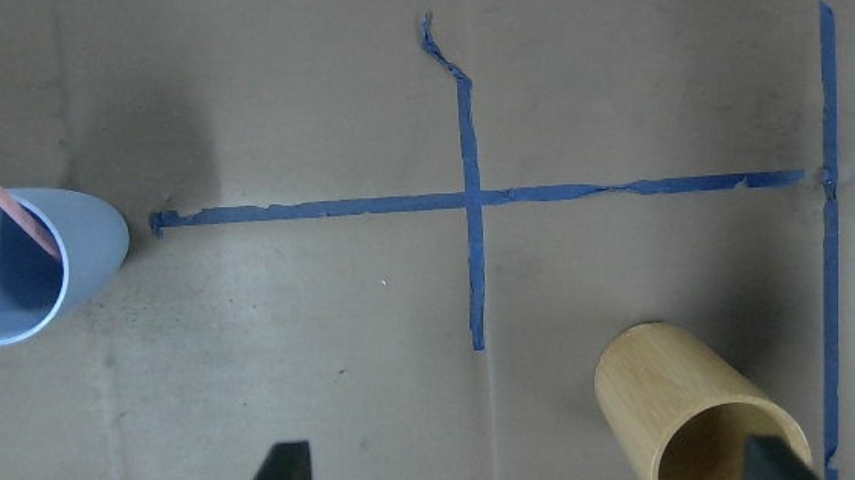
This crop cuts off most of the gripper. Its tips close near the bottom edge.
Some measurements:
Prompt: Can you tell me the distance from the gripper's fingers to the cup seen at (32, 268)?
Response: About 386 millimetres

